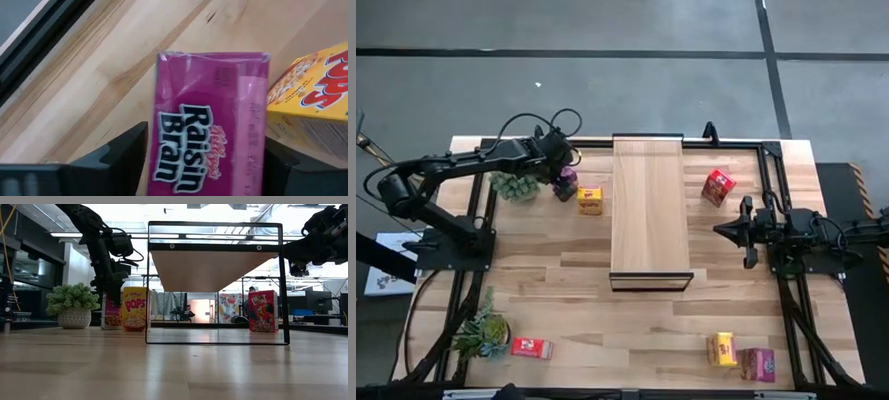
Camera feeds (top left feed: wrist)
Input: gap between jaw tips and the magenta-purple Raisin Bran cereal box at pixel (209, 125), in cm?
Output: 4.6
